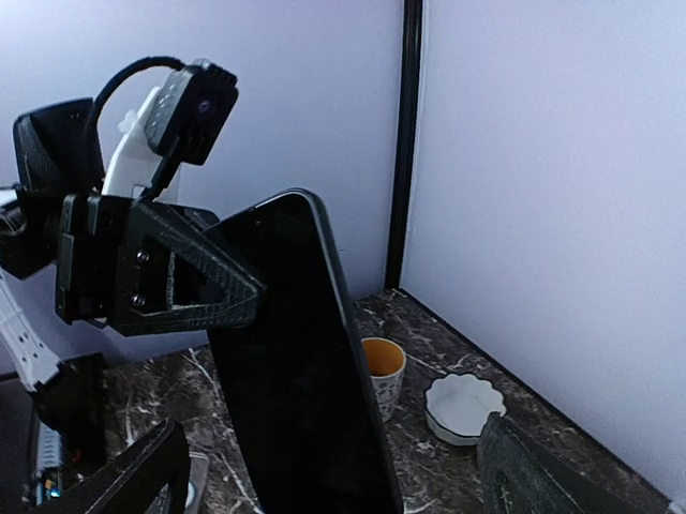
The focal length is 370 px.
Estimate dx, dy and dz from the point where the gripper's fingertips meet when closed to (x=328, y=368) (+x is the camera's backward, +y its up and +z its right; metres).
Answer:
(-0.046, 0.009, -0.002)

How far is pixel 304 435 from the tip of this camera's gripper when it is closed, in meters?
0.056

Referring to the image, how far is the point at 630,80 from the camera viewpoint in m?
0.356

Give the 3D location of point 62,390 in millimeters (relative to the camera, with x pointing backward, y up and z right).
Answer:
(-387, -181, -371)

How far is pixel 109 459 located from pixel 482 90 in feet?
2.933

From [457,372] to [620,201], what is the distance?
41.9 cm

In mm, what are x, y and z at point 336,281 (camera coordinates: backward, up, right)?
(-140, -9, 1)

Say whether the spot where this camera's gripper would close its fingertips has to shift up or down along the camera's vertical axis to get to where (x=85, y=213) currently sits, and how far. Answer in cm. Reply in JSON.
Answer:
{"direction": "up", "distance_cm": 7.3}

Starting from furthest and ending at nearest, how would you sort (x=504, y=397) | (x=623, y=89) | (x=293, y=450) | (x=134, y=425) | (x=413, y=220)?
(x=413, y=220), (x=504, y=397), (x=134, y=425), (x=623, y=89), (x=293, y=450)

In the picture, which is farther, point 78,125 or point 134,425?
point 134,425

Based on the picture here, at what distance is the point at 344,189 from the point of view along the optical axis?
2.596 ft

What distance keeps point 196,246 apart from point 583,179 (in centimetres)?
55.9

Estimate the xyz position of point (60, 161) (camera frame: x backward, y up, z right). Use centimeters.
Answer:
(-18.1, 6.1, -17.1)

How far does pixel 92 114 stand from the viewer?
189 millimetres

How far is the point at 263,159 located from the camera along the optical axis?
667 mm

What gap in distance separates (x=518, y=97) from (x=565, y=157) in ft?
0.442

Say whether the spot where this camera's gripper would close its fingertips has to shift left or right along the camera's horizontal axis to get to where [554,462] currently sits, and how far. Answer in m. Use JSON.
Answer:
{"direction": "right", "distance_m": 0.050}

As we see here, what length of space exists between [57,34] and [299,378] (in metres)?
0.621

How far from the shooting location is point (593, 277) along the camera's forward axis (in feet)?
1.581

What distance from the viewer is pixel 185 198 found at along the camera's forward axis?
61.9 centimetres

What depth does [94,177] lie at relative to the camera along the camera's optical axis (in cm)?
20.1

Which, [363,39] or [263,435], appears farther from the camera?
[363,39]

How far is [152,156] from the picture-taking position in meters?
0.178

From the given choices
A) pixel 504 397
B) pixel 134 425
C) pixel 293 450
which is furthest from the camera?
pixel 504 397

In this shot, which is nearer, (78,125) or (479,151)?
(78,125)

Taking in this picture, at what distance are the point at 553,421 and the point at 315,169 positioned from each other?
2.182ft

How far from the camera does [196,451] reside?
1.565 feet
